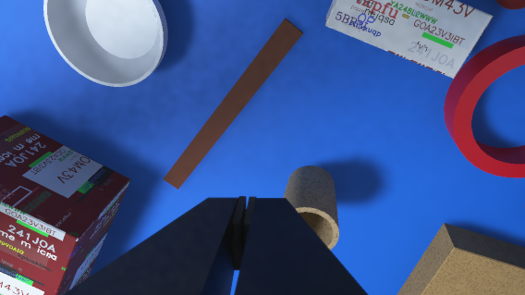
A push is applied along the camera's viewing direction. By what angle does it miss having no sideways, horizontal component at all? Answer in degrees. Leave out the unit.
31
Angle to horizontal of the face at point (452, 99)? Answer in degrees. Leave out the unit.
90
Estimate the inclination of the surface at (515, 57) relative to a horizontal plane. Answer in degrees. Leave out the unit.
0
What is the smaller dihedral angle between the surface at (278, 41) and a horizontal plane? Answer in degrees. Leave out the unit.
0
